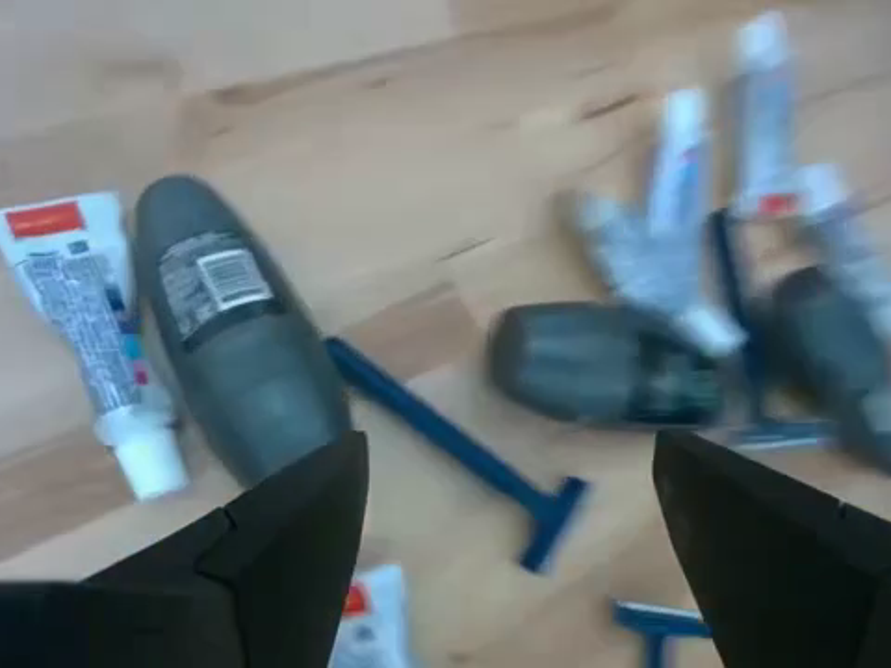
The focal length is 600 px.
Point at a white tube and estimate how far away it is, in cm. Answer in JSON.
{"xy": [58, 238], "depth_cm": 18.7}
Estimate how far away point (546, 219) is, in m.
0.263
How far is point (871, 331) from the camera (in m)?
0.257
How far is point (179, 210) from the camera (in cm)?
19.4
